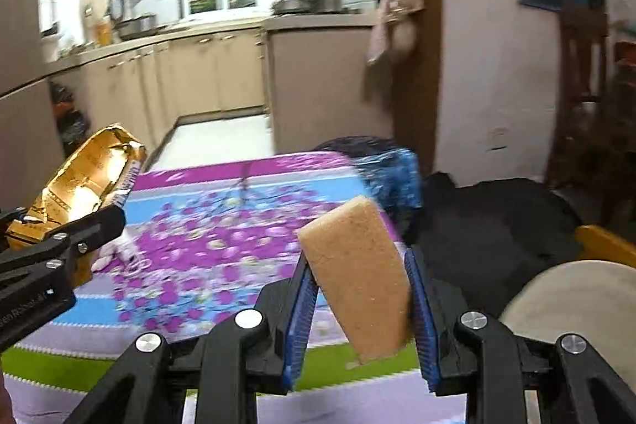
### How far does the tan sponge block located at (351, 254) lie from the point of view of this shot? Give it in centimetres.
10.4 centimetres

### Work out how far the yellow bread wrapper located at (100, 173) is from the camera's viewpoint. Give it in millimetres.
150 millimetres

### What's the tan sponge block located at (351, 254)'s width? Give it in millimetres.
27 millimetres

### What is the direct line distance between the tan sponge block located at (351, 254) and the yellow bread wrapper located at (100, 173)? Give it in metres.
0.153 metres

